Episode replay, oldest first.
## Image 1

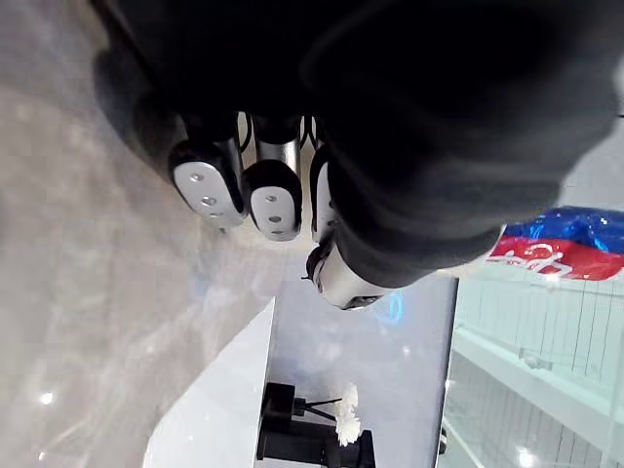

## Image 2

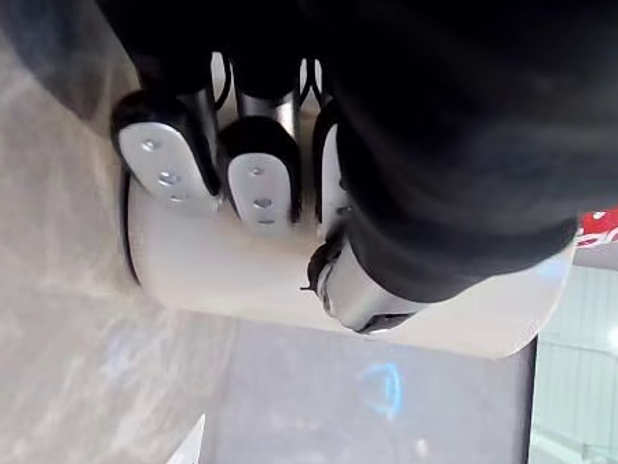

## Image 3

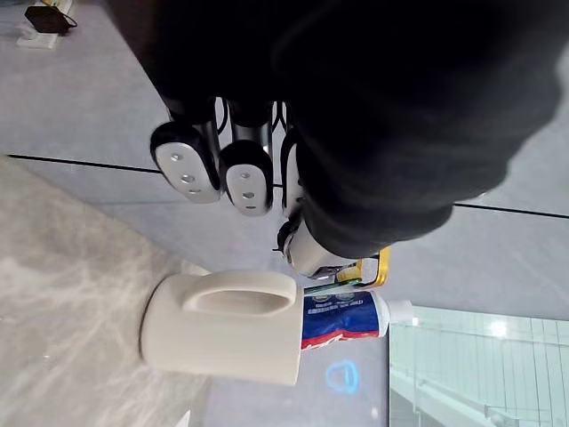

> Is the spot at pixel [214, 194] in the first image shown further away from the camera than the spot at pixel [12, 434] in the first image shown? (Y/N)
Y
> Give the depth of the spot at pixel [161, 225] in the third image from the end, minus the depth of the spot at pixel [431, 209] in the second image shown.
0.036 m
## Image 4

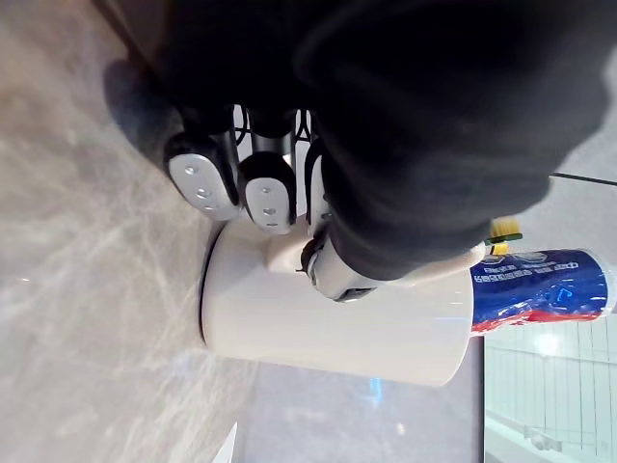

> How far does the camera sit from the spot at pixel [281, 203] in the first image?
0.100 m
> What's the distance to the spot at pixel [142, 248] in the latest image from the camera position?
0.096 m
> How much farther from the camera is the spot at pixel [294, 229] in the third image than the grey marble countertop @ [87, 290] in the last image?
0.039 m
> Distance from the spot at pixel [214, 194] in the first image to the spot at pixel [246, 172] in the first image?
0.015 m
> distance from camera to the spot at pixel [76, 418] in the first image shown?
0.083 m
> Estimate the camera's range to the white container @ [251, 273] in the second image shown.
0.137 m
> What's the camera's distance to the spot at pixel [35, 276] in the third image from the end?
0.095 m
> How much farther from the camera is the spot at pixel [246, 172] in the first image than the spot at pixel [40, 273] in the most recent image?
0.031 m
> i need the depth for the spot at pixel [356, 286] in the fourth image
0.103 m
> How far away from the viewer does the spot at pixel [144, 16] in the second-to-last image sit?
0.061 m
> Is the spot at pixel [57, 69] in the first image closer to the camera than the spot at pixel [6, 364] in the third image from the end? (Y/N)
Y
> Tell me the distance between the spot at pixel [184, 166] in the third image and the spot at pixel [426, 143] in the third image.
0.075 m
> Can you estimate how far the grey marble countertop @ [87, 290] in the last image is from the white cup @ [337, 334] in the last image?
0.116 m
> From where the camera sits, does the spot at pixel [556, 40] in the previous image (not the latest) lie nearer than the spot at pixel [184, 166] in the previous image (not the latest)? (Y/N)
Y
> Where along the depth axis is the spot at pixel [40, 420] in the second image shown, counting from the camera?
0.107 m
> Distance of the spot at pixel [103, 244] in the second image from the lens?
0.122 m
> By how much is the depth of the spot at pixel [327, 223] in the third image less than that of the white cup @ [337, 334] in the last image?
0.073 m
